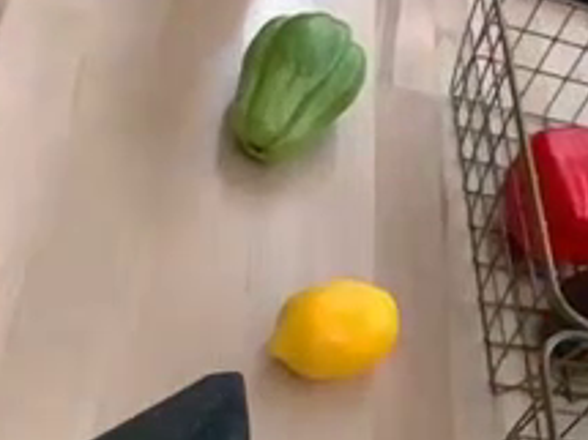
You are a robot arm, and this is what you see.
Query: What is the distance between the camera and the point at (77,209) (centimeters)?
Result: 50.3 cm
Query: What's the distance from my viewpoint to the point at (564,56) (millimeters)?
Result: 725 mm
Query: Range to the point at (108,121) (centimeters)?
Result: 54.4 cm
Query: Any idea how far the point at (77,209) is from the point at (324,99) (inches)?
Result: 6.2 in
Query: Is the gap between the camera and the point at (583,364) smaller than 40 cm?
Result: no
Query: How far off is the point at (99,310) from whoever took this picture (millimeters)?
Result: 472 mm
